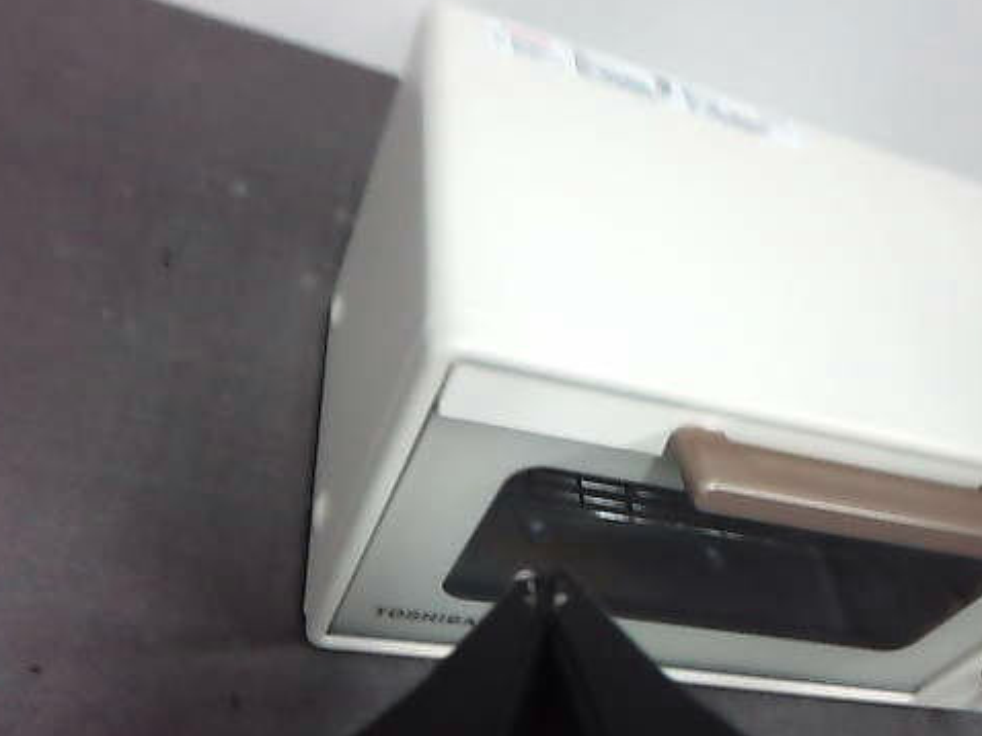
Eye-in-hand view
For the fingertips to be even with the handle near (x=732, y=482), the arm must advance 14 centimeters.
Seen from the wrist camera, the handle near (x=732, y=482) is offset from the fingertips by 5 centimeters to the right.
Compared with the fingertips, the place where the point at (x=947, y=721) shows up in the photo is lower.
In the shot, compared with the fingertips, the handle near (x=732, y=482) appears higher.
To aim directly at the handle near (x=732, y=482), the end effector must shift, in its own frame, down.
